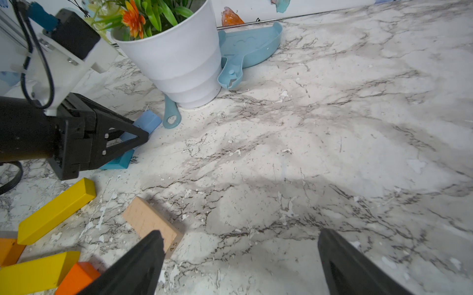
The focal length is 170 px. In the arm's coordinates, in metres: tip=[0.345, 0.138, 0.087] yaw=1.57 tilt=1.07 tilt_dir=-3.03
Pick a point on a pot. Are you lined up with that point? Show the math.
Pot: at (178, 56)
Going straight down, the gripper lands at: (253, 250)
Gap right in the picture ~ -0.069 m
Gap up in the picture ~ 0.173 m
Picture right, in the arm's axes = (cos(yaw), sin(yaw)) = (cos(1.57), sin(1.57)) = (0.001, 1.000)
Picture up, in the arm's axes = (-sin(yaw), cos(yaw)) = (-1.000, 0.001)
Move = gap right * picture right + gap up * picture up = -0.069 * (0.001, 1.000) + 0.173 * (-1.000, 0.001) = (-0.173, -0.069) m
Target = tip + move = (0.345, 0.138) + (-0.173, -0.069) = (0.172, 0.069) m
Length of the move = sqrt((-0.173)**2 + (-0.069)**2) = 0.186 m
Lined up (within 0.02 m)? 0.186 >= 0.02, so no
